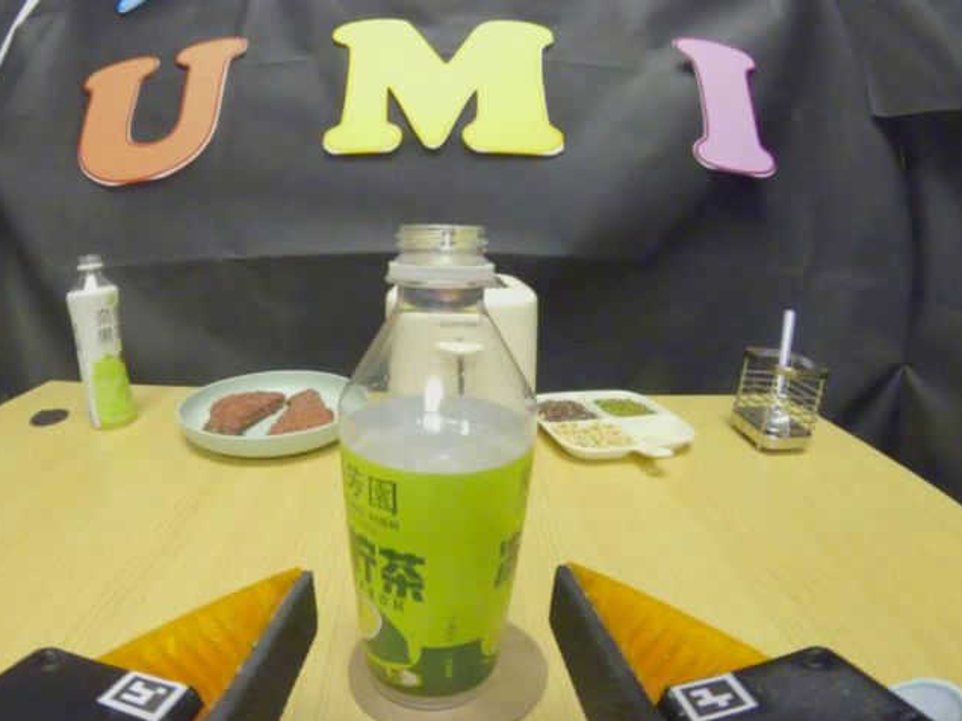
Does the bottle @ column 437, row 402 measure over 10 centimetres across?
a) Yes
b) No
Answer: b
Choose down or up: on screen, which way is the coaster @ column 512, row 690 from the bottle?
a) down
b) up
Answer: a
